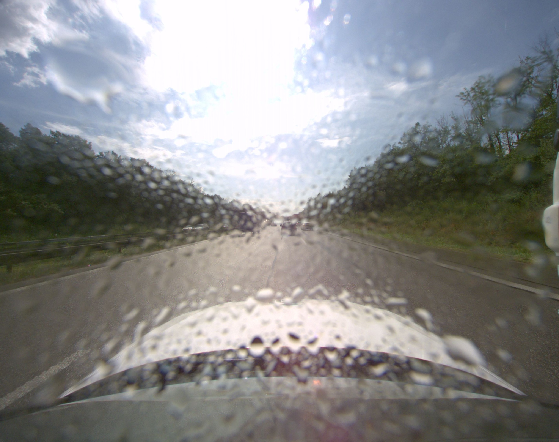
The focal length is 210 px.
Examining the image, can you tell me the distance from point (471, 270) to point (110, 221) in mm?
52496

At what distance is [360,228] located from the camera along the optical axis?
1258 inches

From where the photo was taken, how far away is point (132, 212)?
1869 inches

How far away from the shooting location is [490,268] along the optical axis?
6.26m

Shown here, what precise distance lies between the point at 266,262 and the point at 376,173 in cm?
3800

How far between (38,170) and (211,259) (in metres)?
46.8

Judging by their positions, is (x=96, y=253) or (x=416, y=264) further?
(x=96, y=253)

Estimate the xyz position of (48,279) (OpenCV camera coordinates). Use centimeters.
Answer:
(-652, 164, 581)

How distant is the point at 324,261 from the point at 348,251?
2.83 metres

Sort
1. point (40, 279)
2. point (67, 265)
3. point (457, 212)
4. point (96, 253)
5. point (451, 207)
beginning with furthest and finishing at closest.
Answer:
point (451, 207) > point (457, 212) > point (96, 253) > point (67, 265) > point (40, 279)

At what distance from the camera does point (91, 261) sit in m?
7.97

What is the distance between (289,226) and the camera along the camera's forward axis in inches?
891

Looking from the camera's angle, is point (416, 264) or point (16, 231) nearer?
point (416, 264)

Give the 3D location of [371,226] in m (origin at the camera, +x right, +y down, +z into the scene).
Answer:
(12.14, 0.87, 28.88)

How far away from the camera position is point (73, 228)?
106 feet

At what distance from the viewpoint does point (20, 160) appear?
1220 inches

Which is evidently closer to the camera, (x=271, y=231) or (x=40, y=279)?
(x=40, y=279)

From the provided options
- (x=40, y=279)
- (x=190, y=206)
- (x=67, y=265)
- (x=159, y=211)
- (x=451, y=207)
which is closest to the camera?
(x=40, y=279)

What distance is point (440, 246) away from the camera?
11663 mm

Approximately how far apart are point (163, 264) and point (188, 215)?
72.6 metres

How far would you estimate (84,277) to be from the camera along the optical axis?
597cm

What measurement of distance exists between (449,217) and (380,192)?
66.9 ft

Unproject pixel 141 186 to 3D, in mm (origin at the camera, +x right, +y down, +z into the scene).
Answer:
(-38726, -8892, 57095)
